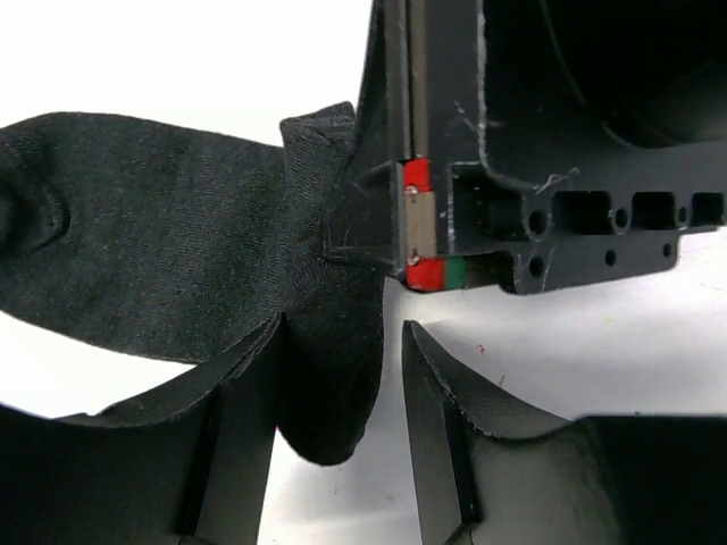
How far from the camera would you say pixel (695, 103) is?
About 0.055 m.
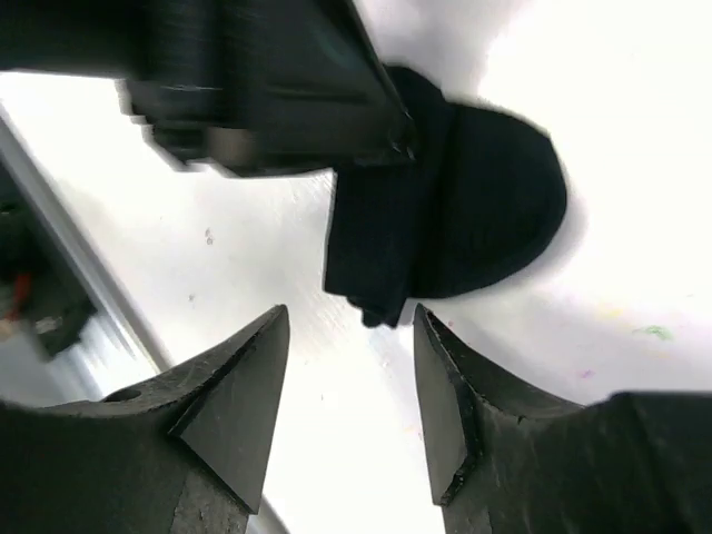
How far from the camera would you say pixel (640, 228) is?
About 0.159 m.
